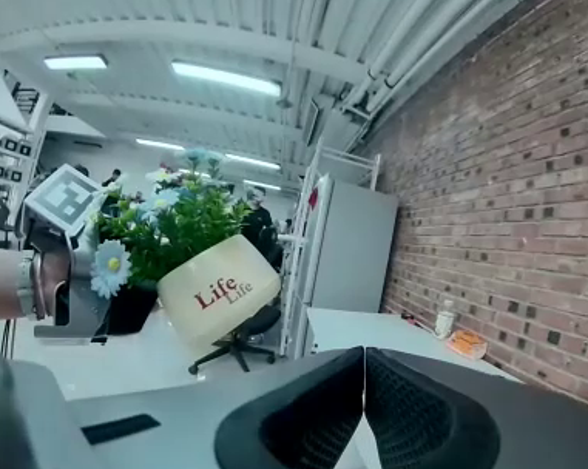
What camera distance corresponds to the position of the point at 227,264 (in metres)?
0.240

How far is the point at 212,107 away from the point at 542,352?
474.7cm

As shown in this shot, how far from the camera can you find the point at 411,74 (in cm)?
138.7

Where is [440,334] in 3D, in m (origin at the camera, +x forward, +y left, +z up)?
(0.809, -0.602, -0.437)

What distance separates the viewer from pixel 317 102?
2573mm

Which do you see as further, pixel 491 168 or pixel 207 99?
pixel 207 99

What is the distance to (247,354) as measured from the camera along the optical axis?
190.9 centimetres

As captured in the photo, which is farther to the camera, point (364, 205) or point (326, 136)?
point (326, 136)

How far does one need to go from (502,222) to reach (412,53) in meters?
1.337

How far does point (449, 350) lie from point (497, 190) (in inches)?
27.74

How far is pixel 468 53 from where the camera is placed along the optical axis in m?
0.953

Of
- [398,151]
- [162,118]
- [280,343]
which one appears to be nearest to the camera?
[398,151]

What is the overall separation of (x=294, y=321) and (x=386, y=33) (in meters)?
2.489

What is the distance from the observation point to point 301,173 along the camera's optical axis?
5.040 m

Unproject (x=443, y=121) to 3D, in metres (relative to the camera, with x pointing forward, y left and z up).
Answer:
(1.171, -0.895, 0.739)

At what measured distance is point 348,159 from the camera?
2.060m

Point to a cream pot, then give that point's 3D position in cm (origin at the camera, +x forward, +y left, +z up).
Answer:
[223, 290], at (23.2, 7.1, -5.4)

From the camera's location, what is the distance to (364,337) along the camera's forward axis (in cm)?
84.9
